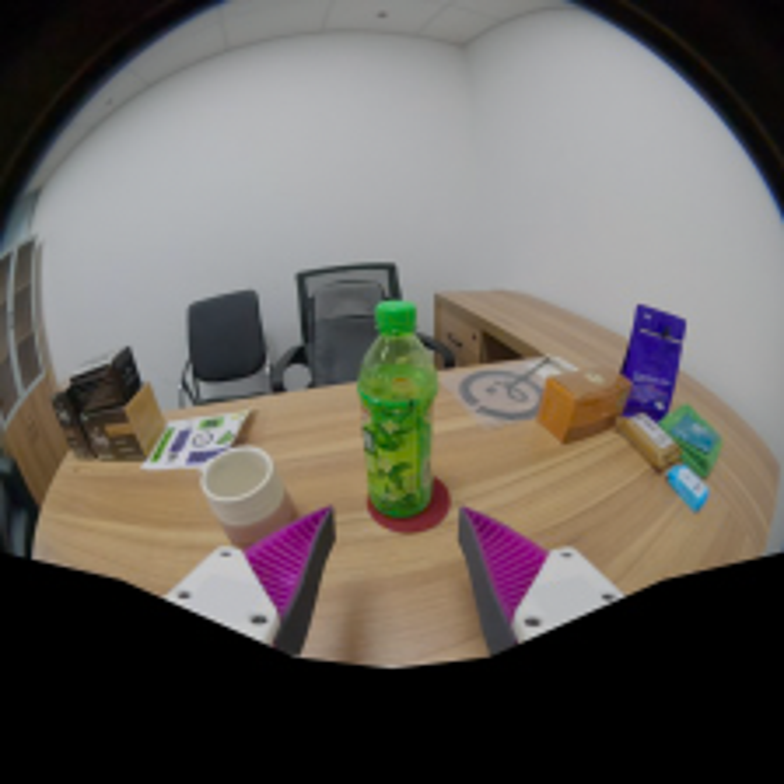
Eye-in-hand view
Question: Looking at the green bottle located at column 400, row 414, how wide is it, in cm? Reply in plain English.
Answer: Probably around 5.2 cm.

